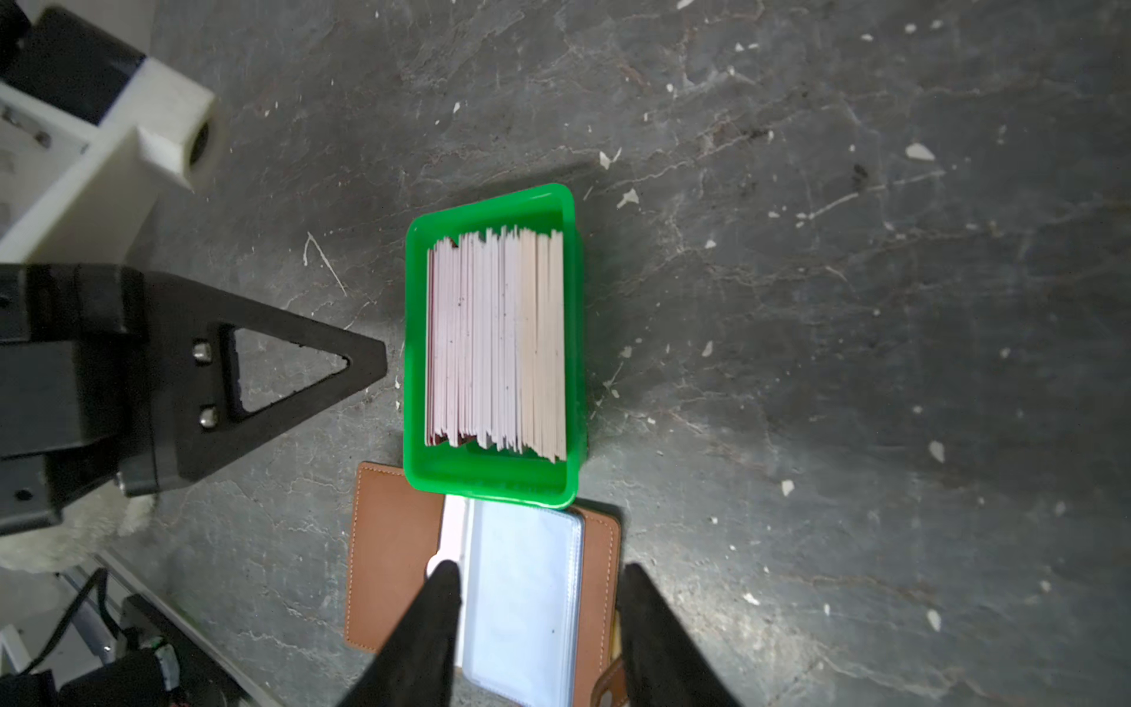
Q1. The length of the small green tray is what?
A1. 5.2in

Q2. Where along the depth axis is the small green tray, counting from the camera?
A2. 7.5in

